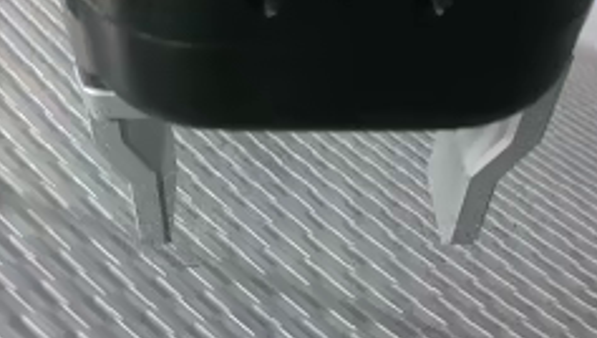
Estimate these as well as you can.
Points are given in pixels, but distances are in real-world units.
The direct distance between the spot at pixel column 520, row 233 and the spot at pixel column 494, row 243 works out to 24 millimetres.
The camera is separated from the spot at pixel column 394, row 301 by 337 millimetres.
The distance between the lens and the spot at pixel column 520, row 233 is 418 millimetres.
